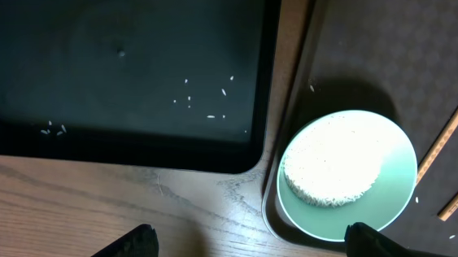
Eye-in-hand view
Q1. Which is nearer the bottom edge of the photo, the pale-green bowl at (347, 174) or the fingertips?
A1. The fingertips

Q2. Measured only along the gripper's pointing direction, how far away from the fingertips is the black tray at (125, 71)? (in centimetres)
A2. ~17.3 cm

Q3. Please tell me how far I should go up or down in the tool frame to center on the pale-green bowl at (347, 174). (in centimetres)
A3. Down by 6.8 cm

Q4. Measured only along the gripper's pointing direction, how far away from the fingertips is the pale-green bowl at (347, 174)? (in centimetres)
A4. ~14.9 cm

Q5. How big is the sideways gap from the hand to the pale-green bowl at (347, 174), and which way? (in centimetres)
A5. Right by 9.7 cm

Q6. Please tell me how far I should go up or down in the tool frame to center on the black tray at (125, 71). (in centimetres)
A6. Up by 2.7 cm

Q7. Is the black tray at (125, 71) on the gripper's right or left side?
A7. Left

